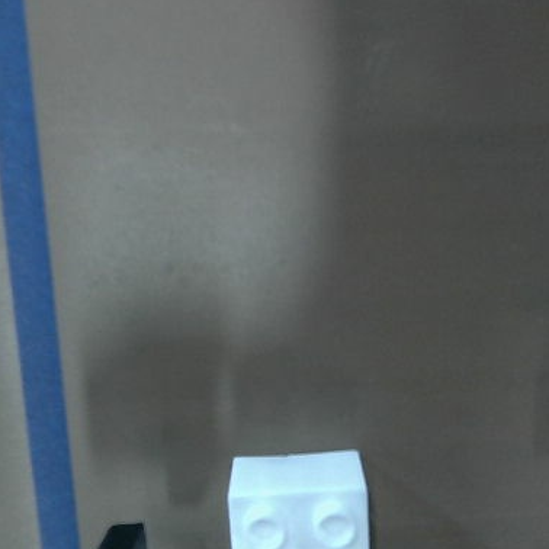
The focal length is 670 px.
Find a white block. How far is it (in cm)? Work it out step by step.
Location: (297, 507)
Endpoints: (231, 536), (367, 529)
Size in pixels = √((367 − 231)² + (536 − 529)²) = 136 px
Real size ≈ 3.2 cm
Depth = focal length × real size ÷ size in pixels = 670 × 3.2 ÷ 136 = 15.8 cm
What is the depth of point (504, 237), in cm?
16.6
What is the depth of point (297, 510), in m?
0.159
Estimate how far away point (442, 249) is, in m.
0.166
